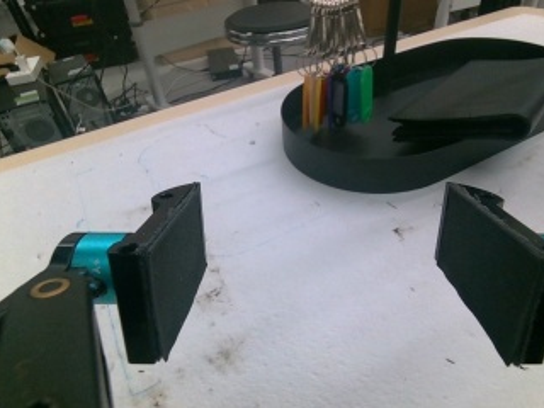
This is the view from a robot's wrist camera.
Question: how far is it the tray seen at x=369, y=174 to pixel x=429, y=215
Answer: 2 inches

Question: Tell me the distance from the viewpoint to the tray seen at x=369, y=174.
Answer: 10 inches

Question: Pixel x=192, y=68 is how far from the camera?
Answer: 89 inches

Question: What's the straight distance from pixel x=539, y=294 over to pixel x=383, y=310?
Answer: 5 inches

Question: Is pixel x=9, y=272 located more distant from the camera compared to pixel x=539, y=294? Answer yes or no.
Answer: yes

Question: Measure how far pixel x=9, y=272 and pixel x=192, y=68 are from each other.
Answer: 87 inches

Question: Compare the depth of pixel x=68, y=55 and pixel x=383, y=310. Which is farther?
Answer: pixel x=68, y=55

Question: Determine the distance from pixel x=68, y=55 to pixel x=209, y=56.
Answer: 35 inches

